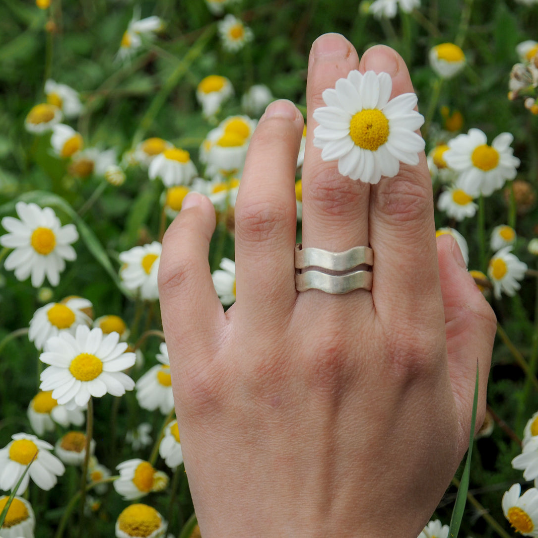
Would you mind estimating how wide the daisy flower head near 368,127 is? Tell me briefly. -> It measures about 29 mm.
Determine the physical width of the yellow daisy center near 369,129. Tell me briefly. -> Around 11 mm across.
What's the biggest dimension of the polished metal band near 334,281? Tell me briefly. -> Best guess, 21 mm.
